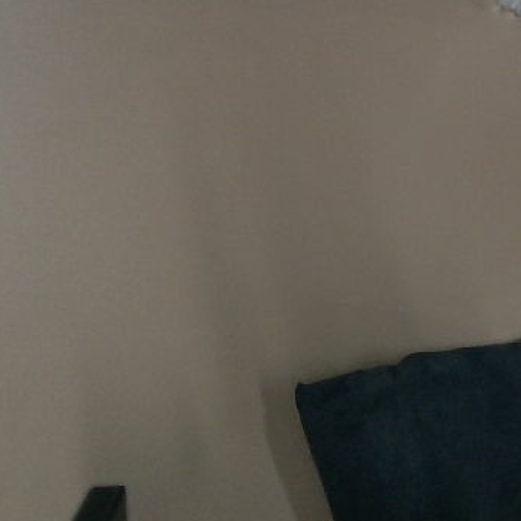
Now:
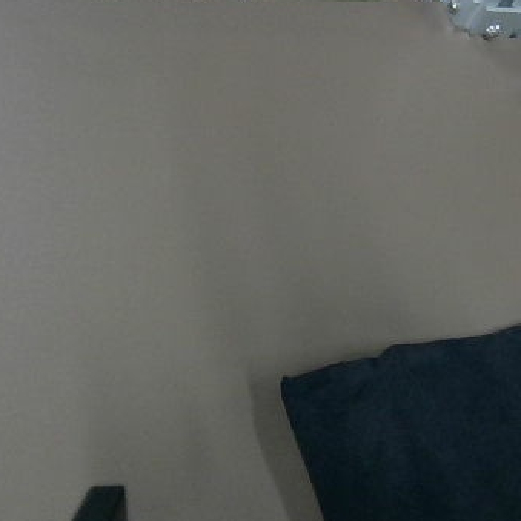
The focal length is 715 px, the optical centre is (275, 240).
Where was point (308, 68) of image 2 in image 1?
[352, 47]
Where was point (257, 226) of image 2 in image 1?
[303, 205]
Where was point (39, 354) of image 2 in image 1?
[90, 327]
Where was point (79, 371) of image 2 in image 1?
[129, 345]
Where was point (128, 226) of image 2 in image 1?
[175, 203]
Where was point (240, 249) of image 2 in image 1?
[286, 228]
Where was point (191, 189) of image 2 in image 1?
[237, 167]
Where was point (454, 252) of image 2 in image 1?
[499, 235]
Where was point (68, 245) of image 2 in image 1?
[117, 220]
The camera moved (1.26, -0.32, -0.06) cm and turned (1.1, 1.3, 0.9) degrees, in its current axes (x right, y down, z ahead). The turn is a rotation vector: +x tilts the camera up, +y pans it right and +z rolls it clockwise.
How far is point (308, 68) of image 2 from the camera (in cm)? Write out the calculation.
Match in image 1: (352, 47)
Lens distortion: small
Corrected for the turn = (352, 47) rotated by (-1.1, -1.3, -0.9) degrees = (332, 61)
Disparity in x = 332 - 308 = 24 px
Pixels from centre = 332 - 275 = 57 px
Depth = (focal length × move right - pixels from centre × move ahead) / disparity = (715 × 1.26 - 57 × (-0.06)) / 24 = (900.9 - (-3.42)) / 24 = 904.32 / 24 = 37.7 cm
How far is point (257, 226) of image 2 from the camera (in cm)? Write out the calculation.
Match in image 1: (303, 205)
Lens distortion: small
Corrected for the turn = (303, 205) rotated by (-1.1, -1.3, -0.9) degrees = (286, 218)
Disparity in x = 286 - 257 = 29 px
Pixels from centre = 286 - 275 = 11 px
Depth = (focal length × move right - pixels from centre × move ahead) / disparity = (715 × 1.26 - 11 × (-0.06)) / 29 = (900.9 - (-0.66)) / 29 = 901.56 / 29 = 31.1 cm
